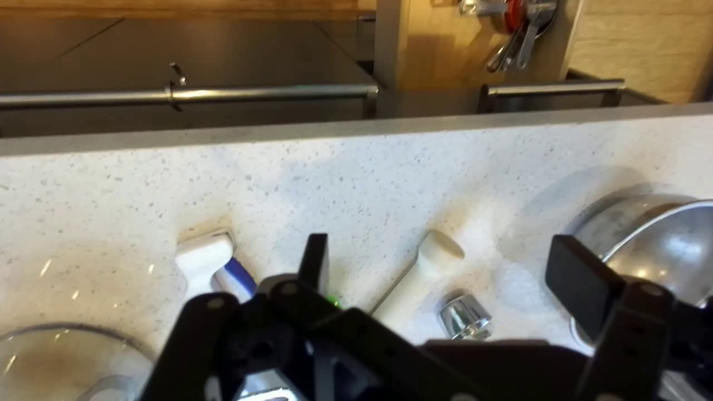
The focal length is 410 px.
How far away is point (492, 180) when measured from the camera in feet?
1.240

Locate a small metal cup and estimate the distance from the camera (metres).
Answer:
(465,317), 0.417 metres

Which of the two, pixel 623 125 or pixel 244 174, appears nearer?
pixel 244 174

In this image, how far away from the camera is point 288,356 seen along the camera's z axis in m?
0.116

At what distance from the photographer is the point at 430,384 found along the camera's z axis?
7.3 cm

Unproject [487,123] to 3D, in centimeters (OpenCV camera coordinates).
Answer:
(11.3, -6.9, 35.8)

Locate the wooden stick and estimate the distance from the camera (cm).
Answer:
(415, 281), 38.4 cm

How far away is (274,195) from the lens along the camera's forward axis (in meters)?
0.333

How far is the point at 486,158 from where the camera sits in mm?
363

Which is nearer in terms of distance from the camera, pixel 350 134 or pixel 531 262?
pixel 350 134

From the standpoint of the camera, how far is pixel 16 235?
11.78 inches

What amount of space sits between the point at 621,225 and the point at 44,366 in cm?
50.5

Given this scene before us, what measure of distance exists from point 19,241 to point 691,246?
2.038 ft

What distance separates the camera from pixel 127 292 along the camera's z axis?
13.67 inches

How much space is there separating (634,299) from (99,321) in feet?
1.298

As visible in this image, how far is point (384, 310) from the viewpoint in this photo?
1.308ft

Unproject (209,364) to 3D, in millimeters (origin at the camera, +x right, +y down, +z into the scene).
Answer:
(-31, 34, 86)

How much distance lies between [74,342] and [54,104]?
19.8 centimetres

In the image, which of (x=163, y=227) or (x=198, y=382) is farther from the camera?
(x=163, y=227)
